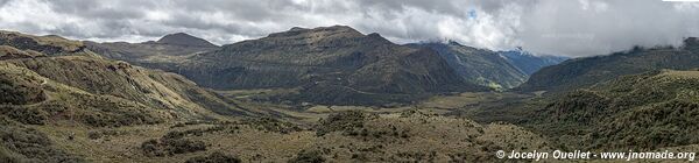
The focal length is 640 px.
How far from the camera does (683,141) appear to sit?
79875mm

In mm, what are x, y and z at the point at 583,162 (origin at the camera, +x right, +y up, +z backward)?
(25652, -8892, -69750)

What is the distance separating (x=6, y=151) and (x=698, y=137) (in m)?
81.1

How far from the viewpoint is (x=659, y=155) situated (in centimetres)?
6644

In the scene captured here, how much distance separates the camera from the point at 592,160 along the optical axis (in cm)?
7181

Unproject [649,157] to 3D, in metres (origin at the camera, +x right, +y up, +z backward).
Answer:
(31.50, -8.01, -66.69)

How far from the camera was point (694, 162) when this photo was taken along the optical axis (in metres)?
59.9

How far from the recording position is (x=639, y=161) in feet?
213

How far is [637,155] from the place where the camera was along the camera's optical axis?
69.1 m

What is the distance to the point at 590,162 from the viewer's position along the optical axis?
69.0 meters

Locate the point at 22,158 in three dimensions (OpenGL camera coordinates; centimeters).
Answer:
(-3614, -857, -7025)

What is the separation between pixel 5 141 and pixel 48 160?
681 centimetres

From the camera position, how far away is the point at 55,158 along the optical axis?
77.5m

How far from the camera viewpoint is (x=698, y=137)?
259 feet
